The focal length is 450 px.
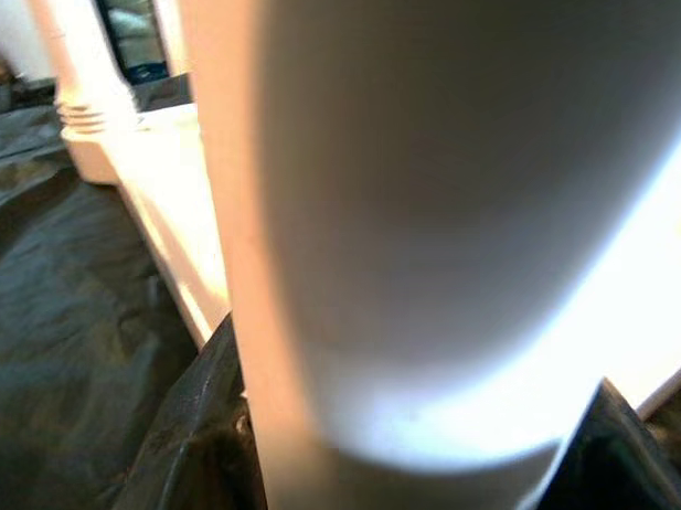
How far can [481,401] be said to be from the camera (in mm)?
59

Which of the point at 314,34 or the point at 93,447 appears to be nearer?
the point at 314,34

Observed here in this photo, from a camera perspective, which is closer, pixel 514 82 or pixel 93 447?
pixel 514 82

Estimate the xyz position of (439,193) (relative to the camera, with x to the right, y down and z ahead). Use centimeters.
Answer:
(1.1, -0.7, 4.8)

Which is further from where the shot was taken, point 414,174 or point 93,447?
point 93,447

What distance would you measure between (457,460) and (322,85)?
53mm

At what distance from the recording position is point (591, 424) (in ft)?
0.213

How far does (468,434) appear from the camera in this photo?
0.203ft

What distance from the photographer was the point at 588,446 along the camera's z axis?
0.064 metres

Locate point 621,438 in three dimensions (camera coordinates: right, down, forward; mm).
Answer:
(39, 25, 62)

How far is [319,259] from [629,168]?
0.035m

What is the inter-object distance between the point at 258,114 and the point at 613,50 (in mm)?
36

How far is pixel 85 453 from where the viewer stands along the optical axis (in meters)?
0.171

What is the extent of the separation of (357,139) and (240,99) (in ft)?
0.047

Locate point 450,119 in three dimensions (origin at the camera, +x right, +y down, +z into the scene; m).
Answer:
(0.011, -0.014, 0.045)

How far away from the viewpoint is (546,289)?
2.07 inches

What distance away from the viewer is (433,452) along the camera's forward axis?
63mm

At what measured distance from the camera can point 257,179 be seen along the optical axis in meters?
0.054

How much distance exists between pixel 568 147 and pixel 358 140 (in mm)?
22

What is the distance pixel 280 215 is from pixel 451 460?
4.2 centimetres

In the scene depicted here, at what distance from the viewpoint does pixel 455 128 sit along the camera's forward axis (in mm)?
45
